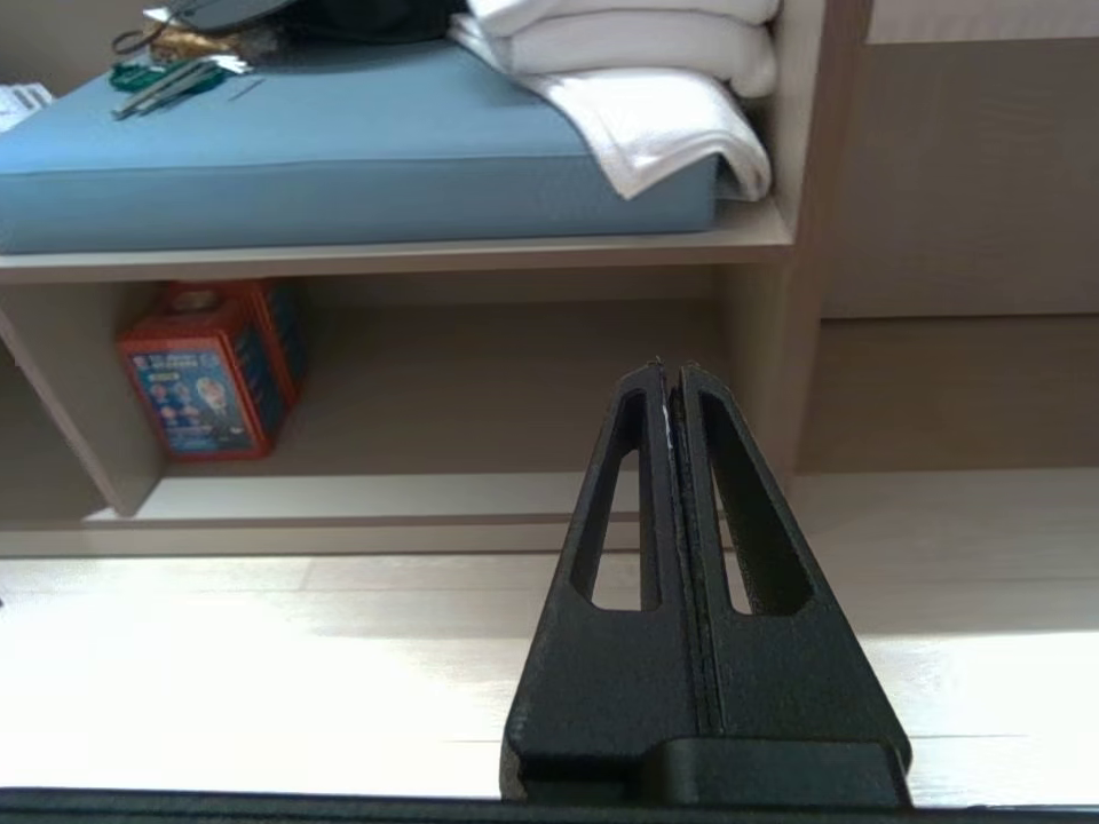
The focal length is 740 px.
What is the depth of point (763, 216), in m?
0.719
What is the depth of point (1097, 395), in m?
1.146
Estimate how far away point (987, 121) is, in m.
1.114
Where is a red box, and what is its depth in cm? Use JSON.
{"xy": [196, 362], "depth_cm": 89.9}
